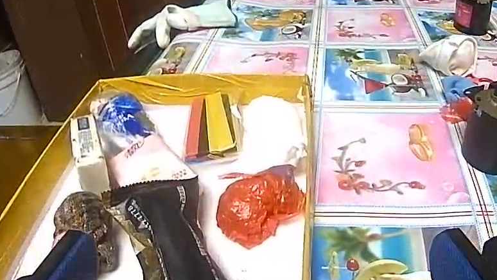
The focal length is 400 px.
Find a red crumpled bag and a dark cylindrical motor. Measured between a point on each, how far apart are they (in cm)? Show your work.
Red crumpled bag: pixel (261, 204), depth ≈ 26.7 cm
Dark cylindrical motor: pixel (495, 133), depth ≈ 27.9 cm
Difference across the image ≈ 19.3 cm
Depth difference = 27.9 − 26.7 = 1.2 cm
Total distance = √(difference across the image² + depth difference²) = √(19.3² + 1.2²) = 19.3 cm
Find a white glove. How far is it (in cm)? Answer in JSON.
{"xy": [187, 17], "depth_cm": 55.6}
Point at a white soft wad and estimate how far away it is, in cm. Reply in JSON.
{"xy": [277, 123], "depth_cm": 34.4}
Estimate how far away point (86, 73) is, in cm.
158.2
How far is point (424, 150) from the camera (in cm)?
33.6
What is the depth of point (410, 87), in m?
0.421
